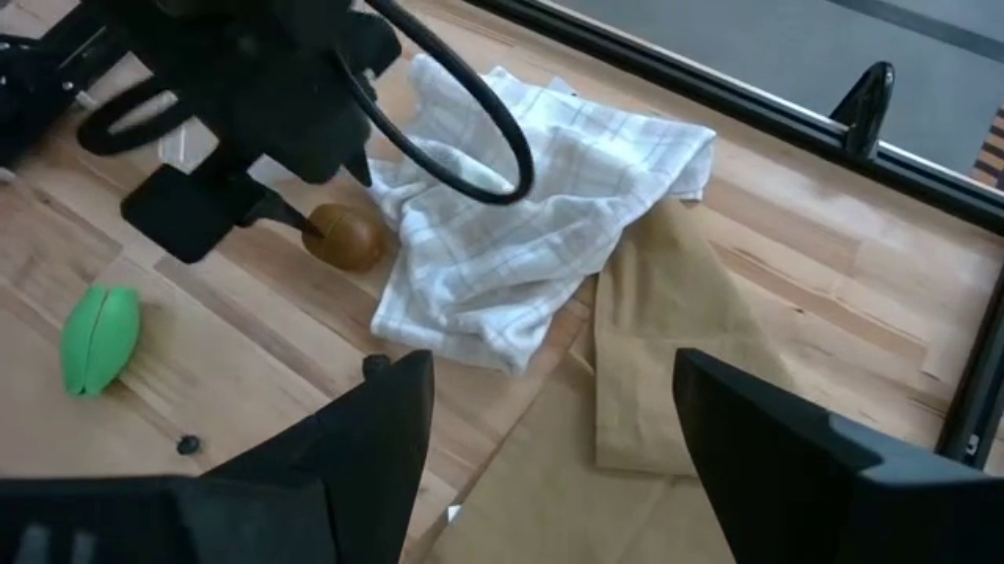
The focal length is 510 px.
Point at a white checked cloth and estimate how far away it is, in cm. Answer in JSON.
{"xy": [493, 265], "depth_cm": 40.2}
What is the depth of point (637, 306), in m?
0.41
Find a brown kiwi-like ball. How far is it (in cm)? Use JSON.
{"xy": [350, 248], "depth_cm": 41.5}
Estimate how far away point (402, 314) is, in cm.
42.2
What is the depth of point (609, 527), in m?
0.36
